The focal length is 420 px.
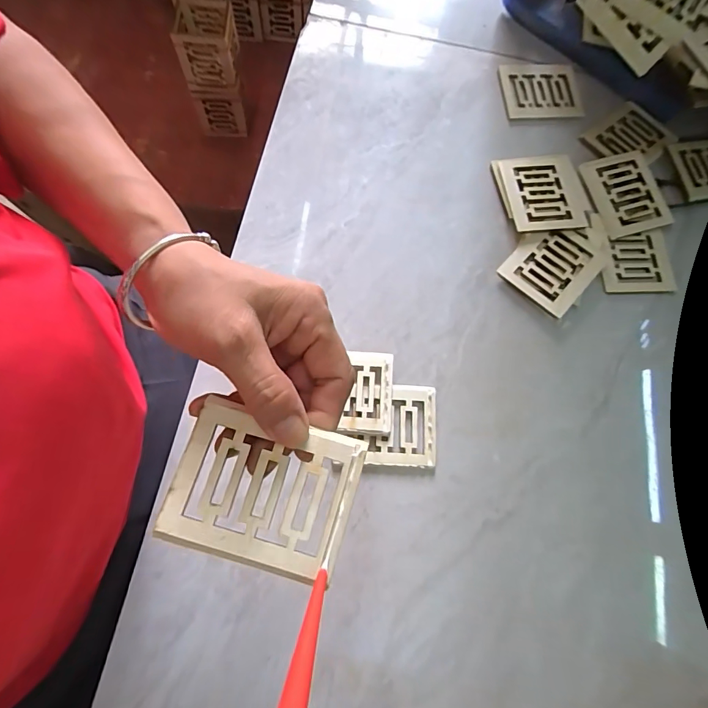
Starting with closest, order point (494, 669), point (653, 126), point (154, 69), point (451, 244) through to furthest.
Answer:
point (494, 669) → point (451, 244) → point (653, 126) → point (154, 69)

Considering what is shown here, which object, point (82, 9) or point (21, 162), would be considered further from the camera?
point (82, 9)

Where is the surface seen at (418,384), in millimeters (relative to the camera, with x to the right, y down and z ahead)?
(53, 26, 348)

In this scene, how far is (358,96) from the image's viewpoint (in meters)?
0.421

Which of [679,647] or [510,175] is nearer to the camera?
[679,647]

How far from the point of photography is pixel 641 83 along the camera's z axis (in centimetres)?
42.4

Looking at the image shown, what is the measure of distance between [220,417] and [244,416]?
0.011 m

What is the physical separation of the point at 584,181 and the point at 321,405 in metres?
0.360

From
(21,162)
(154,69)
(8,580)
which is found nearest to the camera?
(8,580)

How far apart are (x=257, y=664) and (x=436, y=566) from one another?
0.461 ft

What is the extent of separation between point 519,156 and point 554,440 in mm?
270

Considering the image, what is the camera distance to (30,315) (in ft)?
0.616

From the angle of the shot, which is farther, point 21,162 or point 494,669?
point 494,669

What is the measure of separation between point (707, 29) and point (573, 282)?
0.210 m

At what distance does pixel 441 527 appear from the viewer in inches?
12.50

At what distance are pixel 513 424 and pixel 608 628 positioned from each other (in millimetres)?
158

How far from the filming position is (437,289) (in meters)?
0.372

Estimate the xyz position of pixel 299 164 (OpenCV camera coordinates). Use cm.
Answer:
(-5.1, -17.7, 39.2)

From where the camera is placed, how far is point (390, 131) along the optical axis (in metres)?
0.411

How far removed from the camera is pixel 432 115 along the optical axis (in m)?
0.418

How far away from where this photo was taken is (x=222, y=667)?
0.285m

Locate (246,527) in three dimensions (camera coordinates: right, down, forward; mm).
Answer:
(-48, 78, 188)

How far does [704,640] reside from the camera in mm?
310
